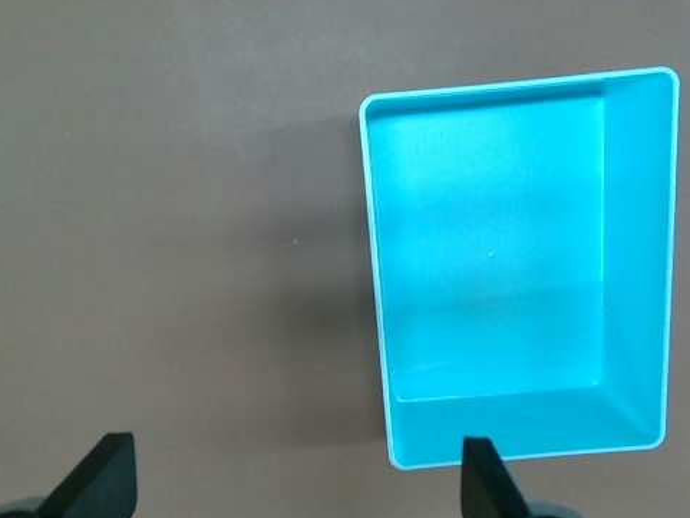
Input: How far does the bin near x=637, y=261 sit from pixel x=413, y=312?
a) 21 centimetres
b) 43 centimetres
Output: a) 21 centimetres
Input: Pixel x=253, y=372 — depth?
a) 112 centimetres
b) 58 centimetres
c) 219 centimetres
d) 428 centimetres
Output: b) 58 centimetres
Input: Camera distance of pixel x=413, y=312?
a) 56 centimetres
b) 108 centimetres
Output: a) 56 centimetres
Input: Less than 20 centimetres between the lens and the bin near x=637, y=261?
a) Yes
b) No
Output: b) No
